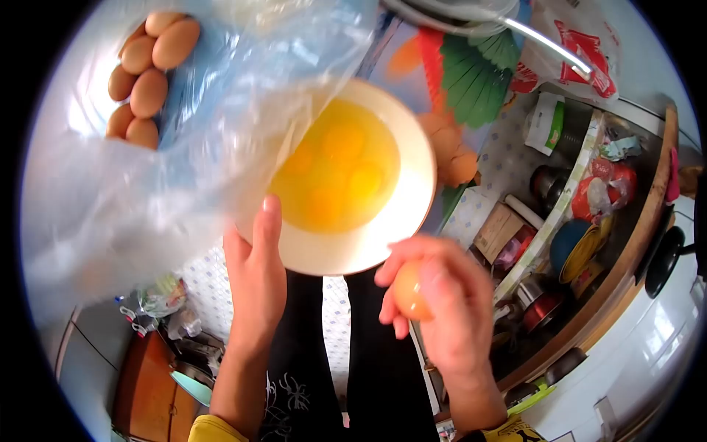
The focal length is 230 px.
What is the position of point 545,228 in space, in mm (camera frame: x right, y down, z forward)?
(618, 10, 604)

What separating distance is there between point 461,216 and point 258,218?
90.8 centimetres

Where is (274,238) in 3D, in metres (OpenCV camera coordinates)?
(-0.066, 0.009, 0.153)

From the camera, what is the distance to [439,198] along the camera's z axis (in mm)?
259

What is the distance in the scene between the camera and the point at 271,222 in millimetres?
152

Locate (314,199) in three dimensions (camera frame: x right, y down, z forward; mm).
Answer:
(-47, -23, 199)

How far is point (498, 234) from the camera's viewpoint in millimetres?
866

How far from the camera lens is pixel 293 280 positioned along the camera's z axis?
358 mm

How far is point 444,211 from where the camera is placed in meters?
0.27

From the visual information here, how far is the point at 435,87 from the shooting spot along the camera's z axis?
190 millimetres

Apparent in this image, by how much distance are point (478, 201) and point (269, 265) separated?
3.081 feet

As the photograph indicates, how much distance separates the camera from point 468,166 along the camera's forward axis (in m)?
0.19

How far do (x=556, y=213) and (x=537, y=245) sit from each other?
0.439ft

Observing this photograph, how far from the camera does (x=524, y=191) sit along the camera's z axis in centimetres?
88.8

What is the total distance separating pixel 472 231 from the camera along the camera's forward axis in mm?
971
